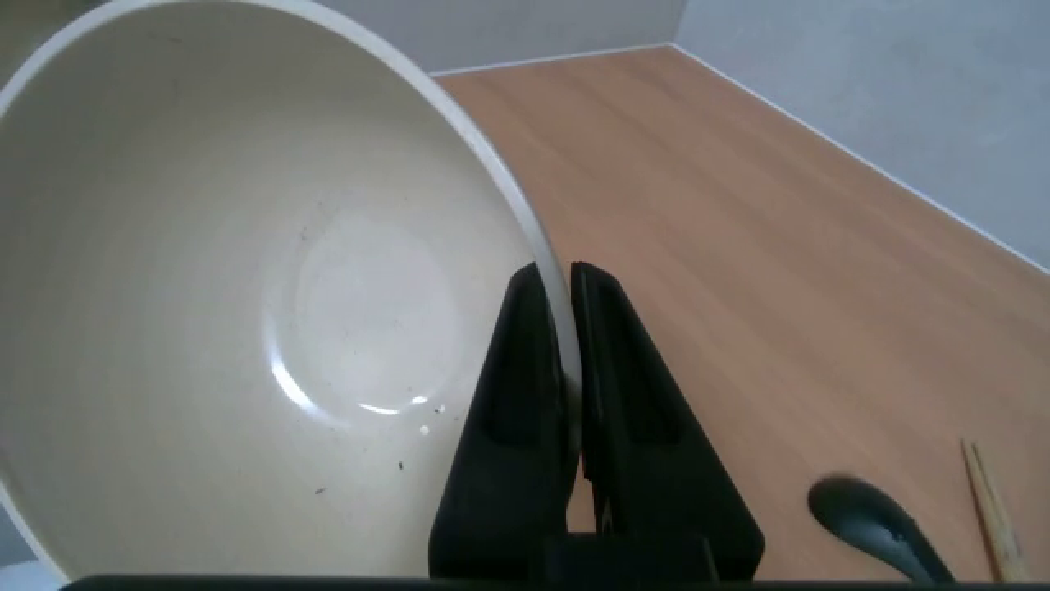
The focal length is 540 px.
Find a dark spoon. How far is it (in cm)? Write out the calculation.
Pixel: (878, 522)
Opposite edges: (869, 554), (900, 508)
Apparent size = √((900 - 869)² + (554 - 508)²) = 55 px
Actual size ≈ 3.1 cm
Depth = focal length × actual size / apparent size = 540 × 3.1 / 55 = 30.4 cm
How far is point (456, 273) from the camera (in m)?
0.156
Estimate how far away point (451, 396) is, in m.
0.165
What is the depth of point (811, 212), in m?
0.521
